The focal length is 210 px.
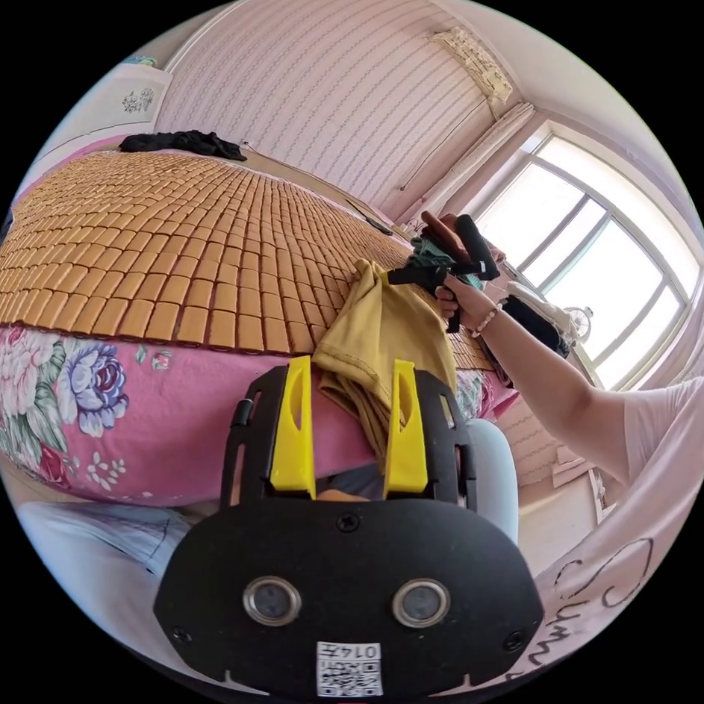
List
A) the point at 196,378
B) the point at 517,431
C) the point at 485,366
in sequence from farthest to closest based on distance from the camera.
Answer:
the point at 517,431
the point at 485,366
the point at 196,378

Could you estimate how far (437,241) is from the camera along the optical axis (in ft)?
2.216

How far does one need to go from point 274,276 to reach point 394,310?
0.680 ft

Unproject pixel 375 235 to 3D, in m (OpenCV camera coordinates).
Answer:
(0.113, -0.557, 0.913)

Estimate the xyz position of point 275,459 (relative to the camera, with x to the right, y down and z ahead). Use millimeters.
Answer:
(-27, 38, 66)

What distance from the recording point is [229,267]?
224 millimetres

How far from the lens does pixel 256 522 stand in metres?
0.042

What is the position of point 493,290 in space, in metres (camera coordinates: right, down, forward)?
(1.220, -0.538, 1.533)

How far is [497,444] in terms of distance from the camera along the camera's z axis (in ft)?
1.062

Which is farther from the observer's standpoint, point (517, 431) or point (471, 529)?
point (517, 431)

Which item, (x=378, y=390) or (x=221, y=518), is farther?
(x=378, y=390)

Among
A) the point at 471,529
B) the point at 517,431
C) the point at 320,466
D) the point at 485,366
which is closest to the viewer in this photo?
the point at 471,529

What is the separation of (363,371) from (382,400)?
0.111 feet

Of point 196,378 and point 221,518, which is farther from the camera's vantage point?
point 196,378

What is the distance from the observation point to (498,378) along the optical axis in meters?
0.602

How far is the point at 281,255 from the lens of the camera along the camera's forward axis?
1.025ft

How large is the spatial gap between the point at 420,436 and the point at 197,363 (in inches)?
6.64

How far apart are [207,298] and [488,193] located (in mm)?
2897

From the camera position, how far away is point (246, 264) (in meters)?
0.248

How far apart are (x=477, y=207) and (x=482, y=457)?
2.729 metres

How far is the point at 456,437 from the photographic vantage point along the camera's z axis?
0.073 meters

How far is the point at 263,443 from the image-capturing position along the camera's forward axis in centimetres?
7.0

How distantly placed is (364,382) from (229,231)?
31.6 cm
